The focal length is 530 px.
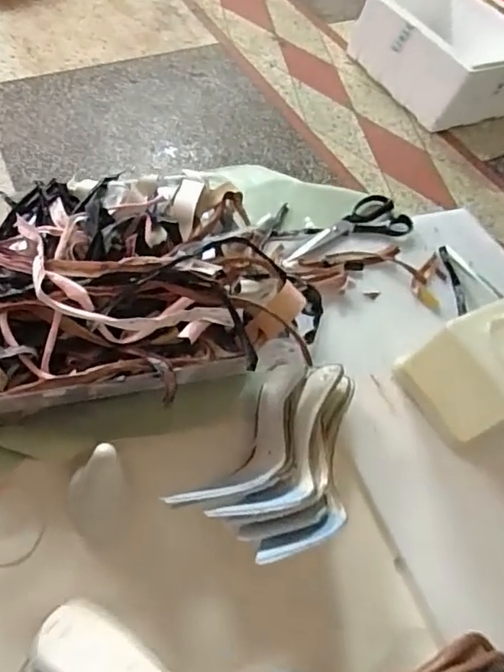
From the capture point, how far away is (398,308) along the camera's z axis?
0.757 metres

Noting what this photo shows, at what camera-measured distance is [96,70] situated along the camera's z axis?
178.8 centimetres

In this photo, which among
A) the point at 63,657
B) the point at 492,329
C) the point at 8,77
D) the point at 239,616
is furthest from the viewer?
the point at 8,77

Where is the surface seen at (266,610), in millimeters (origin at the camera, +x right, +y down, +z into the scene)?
(1, 231, 550)

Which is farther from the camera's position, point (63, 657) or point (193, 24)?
point (193, 24)

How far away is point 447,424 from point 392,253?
0.787 feet

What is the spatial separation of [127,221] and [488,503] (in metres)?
0.474

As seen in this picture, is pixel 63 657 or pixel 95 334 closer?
pixel 63 657

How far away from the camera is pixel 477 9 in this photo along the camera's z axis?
2093 mm

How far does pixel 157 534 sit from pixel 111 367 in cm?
16.6

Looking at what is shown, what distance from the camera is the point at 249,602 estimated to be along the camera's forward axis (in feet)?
1.801

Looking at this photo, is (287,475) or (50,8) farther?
(50,8)

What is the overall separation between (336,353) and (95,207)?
33.5 centimetres

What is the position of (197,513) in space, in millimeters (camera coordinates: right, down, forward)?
(-63, 164, 572)

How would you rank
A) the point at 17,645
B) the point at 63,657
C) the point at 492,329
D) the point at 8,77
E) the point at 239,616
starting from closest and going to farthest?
the point at 63,657 < the point at 17,645 < the point at 239,616 < the point at 492,329 < the point at 8,77

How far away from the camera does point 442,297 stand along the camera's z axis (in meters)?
0.783

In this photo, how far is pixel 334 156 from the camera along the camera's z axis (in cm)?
192.6

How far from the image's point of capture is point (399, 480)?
0.648m

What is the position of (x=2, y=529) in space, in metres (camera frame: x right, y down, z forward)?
(-0.242, 0.179, 0.518)

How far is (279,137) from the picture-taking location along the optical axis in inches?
75.08

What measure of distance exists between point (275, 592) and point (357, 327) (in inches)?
12.38

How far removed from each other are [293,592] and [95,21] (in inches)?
83.44

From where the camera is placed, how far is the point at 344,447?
638 mm
